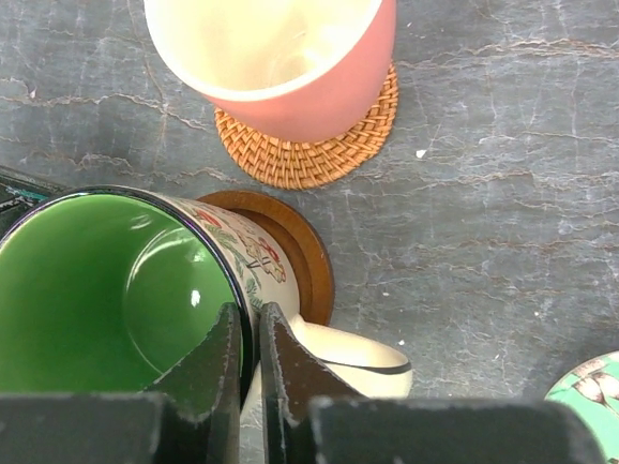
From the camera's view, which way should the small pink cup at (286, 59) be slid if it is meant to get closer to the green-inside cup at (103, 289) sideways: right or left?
Left.
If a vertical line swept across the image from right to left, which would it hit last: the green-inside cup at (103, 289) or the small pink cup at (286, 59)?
The green-inside cup.
